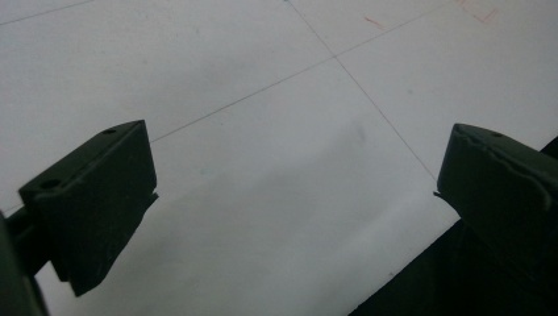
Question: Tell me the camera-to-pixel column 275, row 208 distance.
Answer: around 122 millimetres

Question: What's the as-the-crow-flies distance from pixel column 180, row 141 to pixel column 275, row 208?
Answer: around 51 millimetres

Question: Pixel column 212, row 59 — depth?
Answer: around 146 millimetres

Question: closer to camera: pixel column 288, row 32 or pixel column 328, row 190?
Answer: pixel column 328, row 190

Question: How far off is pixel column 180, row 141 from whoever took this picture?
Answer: around 126 millimetres

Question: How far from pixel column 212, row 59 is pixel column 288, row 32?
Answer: around 48 millimetres

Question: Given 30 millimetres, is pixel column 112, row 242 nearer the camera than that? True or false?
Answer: false

